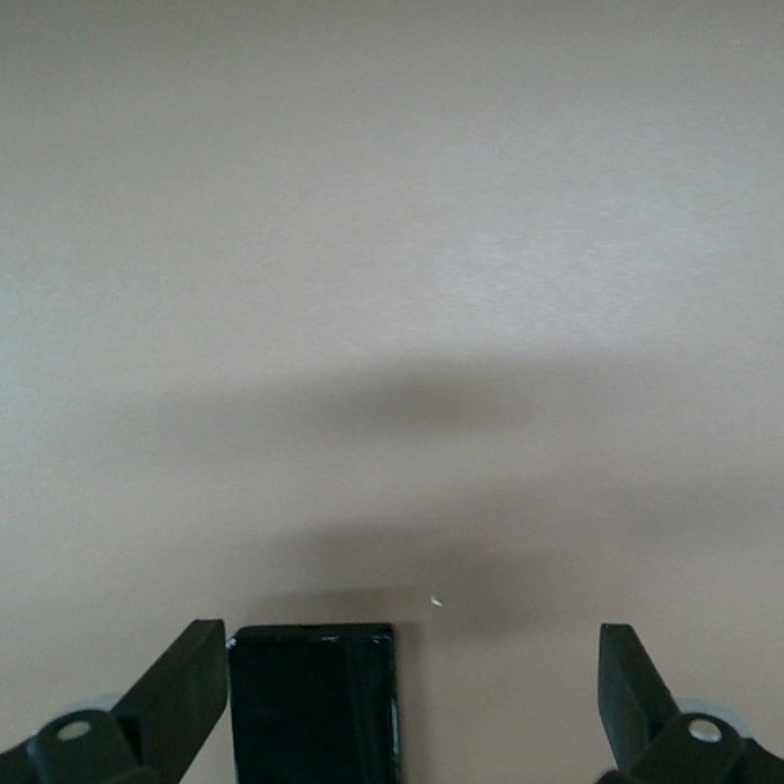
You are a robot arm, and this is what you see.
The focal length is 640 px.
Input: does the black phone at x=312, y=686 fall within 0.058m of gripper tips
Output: No.
